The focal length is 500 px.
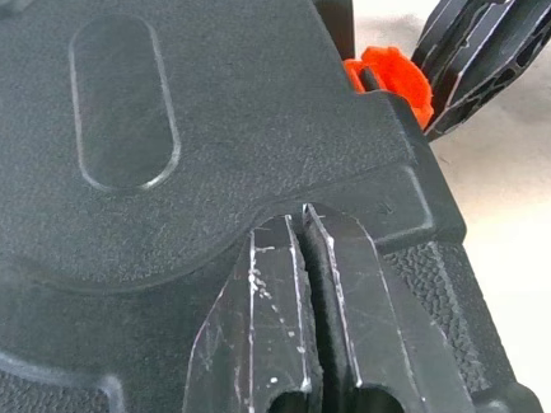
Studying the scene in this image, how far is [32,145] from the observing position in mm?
118

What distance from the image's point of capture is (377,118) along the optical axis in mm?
120

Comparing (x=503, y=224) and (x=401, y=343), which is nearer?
(x=401, y=343)

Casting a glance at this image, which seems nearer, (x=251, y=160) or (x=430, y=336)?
(x=430, y=336)

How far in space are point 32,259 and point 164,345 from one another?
35mm

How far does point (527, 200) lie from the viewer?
0.160 meters

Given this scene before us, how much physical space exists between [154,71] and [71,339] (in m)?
0.072

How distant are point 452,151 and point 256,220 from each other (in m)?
0.088

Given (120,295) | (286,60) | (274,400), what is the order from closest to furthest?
(274,400), (120,295), (286,60)

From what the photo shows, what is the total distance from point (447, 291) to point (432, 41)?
104mm

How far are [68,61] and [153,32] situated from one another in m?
0.025

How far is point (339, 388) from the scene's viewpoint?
2.37 inches

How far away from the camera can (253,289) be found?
0.068m

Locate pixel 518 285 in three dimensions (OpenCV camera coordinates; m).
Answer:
(0.069, 0.022, 0.145)

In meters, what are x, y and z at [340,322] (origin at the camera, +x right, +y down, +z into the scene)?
(0.008, 0.015, 0.064)

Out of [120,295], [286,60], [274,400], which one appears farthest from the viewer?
[286,60]

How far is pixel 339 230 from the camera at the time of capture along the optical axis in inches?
3.25

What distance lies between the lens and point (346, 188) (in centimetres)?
11.1

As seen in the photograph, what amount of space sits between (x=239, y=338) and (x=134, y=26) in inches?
4.02

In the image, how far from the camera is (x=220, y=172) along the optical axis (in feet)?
0.370

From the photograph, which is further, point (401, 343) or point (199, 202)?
point (199, 202)

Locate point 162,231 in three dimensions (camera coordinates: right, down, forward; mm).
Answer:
(-24, 5, 106)

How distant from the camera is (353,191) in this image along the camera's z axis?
0.362ft
